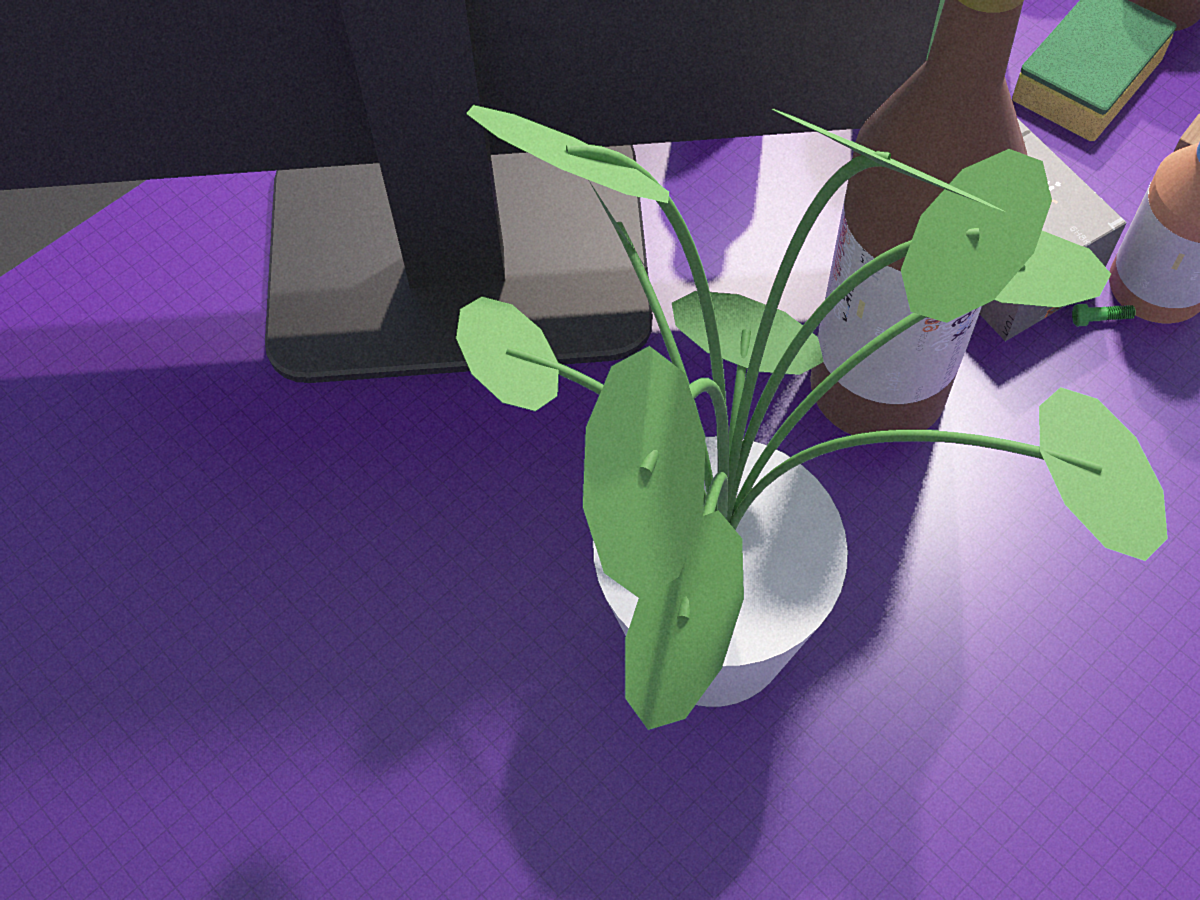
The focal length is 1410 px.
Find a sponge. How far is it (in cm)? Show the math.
Position in the image: (1093, 64)
Opposite edges: (1054, 29), (1132, 93)
Span in pixels = √((1132 − 1054)² + (93 − 29)²) = 101 px
Physical span ≈ 6.2 cm
Depth = focal length × physical span / span in pixels = 1410 × 6.2 / 101 = 86.6 cm
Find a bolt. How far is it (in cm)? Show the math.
Position in the image: (1100, 313)
Opposite edges: (1072, 315), (1134, 315)
Span in pixels = 1134 − 1072 = 62 px
Physical span ≈ 3.6 cm
Depth = focal length × physical span / span in pixels = 1410 × 3.6 / 62 = 81.9 cm
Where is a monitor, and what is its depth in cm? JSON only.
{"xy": [434, 158], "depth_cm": 71.4}
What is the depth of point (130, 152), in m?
0.733
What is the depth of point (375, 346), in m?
0.789
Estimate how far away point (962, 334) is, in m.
0.687
